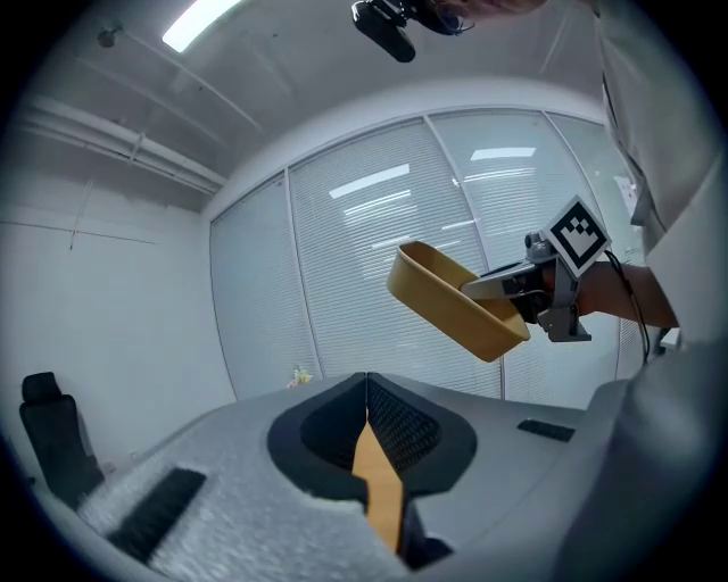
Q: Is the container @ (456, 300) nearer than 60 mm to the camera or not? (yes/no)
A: no
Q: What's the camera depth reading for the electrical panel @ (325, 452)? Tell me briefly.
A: This image doesn't seem to have an electrical panel in it.
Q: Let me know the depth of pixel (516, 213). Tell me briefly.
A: Looks like 756 mm.
